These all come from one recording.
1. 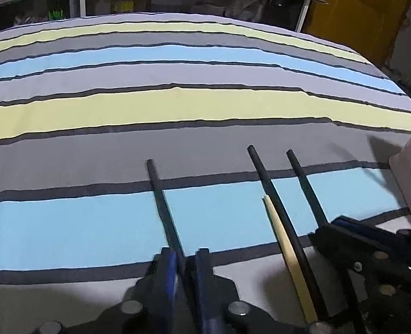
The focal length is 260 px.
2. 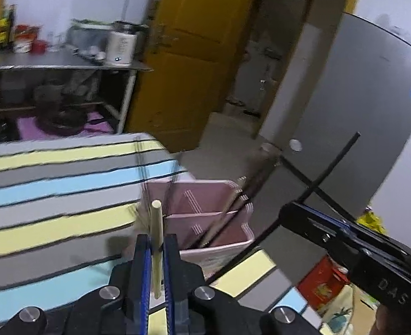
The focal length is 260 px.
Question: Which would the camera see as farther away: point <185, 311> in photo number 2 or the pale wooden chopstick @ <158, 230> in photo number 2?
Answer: pale wooden chopstick @ <158, 230> in photo number 2

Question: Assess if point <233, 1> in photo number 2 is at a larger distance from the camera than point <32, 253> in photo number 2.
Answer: yes

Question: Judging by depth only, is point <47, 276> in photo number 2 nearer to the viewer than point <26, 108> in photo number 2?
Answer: yes

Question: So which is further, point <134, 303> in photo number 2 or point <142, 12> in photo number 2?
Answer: point <142, 12> in photo number 2

